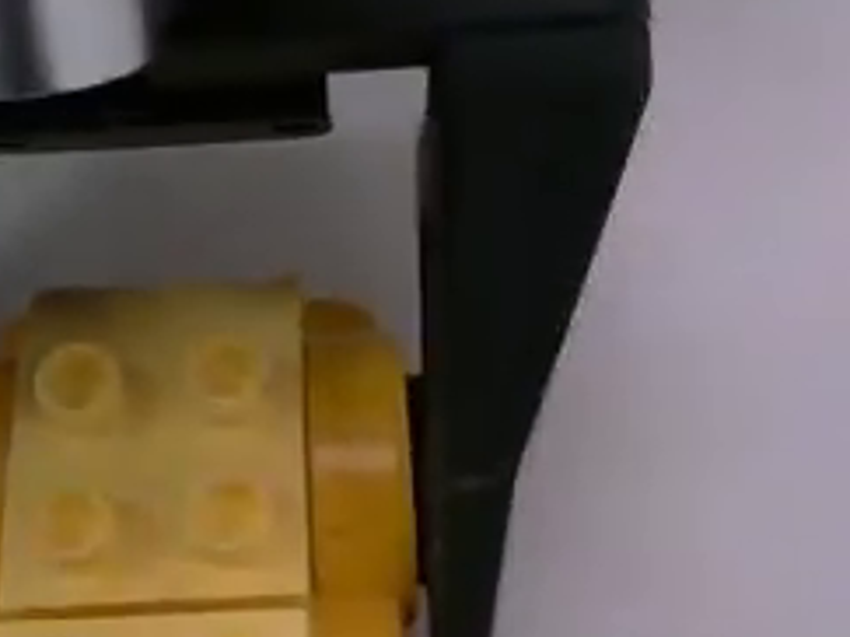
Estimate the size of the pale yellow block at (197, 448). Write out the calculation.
Physical span ≈ 3.1 cm
Edges: (11, 454), (301, 446)
Apparent span = sqrt((301 - 11)^2 + (454 - 446)^2) = 290 px
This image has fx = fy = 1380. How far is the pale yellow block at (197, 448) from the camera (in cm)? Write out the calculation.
Depth = focal length * physical span / apparent span = 1380 * 3.1 / 290 = 14.8 cm
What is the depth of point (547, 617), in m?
0.18
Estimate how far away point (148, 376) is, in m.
0.15
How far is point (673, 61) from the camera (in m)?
0.24
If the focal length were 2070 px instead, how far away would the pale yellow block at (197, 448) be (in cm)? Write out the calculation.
Depth = focal length * physical span / apparent span = 2070 * 3.1 / 290 = 22.1 cm
